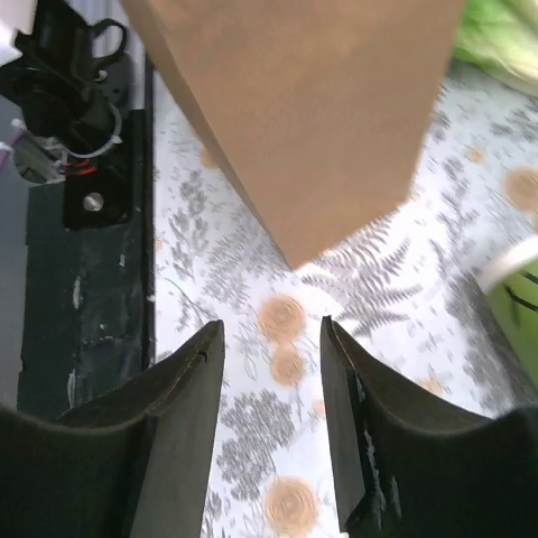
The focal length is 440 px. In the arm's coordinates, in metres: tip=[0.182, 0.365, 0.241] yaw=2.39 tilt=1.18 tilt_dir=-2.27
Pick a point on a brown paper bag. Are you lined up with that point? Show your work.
Brown paper bag: at (306, 95)
Going straight down, the gripper lands at: (314, 379)
Gap right in the image ≈ 0.013 m
Gap up in the image ≈ 0.099 m
Image right, in the arm's axes = (cos(yaw), sin(yaw)) = (cos(2.39), sin(2.39)) = (-0.731, 0.683)
Image up, in the arm's axes = (-sin(yaw), cos(yaw)) = (-0.683, -0.731)
Move = gap right × image right + gap up × image up = 0.013 × (-0.731, 0.683) + 0.099 × (-0.683, -0.731) = (-0.077, -0.063) m
New position = tip + move = (0.182, 0.365) + (-0.077, -0.063) = (0.105, 0.302) m
Length of the move = √((-0.077)² + (-0.063)²) = 0.099 m
Lined up (within 0.02 m)? 0.099 ≥ 0.02, so no
